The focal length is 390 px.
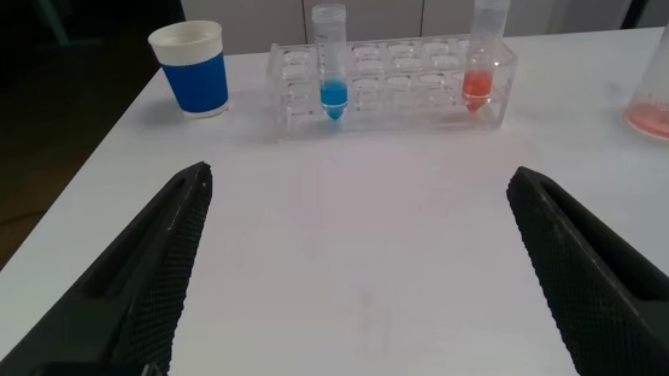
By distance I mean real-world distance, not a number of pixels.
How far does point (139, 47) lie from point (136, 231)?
3216 millimetres

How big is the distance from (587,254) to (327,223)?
0.800 feet

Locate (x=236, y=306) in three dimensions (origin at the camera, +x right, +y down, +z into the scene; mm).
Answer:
(-67, 81, 264)

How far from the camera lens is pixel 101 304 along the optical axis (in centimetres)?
7.0

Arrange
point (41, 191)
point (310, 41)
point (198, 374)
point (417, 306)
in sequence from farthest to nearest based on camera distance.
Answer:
point (41, 191) > point (310, 41) > point (417, 306) > point (198, 374)

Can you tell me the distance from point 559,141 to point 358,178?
206 mm

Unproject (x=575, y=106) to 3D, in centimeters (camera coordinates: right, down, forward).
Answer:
(26.7, -9.0, 43.7)

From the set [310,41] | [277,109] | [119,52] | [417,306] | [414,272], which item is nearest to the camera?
[417,306]

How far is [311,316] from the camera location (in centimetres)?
25.6

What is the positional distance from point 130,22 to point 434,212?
351.4 centimetres

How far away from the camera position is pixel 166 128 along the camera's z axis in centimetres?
44.6

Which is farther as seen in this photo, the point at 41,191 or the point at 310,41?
the point at 41,191

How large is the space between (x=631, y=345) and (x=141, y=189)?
37.9cm

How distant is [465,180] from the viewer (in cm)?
35.2

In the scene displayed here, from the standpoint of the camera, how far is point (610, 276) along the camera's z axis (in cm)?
7.9

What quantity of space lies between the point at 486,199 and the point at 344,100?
16.9cm

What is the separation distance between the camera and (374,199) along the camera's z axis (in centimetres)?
33.9

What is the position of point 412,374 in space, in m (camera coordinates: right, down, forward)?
(0.045, 0.108, 0.225)

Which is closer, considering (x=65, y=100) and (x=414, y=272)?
(x=414, y=272)

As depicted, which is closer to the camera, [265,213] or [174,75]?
[265,213]

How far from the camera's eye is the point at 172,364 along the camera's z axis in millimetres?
234

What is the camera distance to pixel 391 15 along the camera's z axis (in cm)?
132.1

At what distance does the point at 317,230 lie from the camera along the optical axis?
1.031 ft
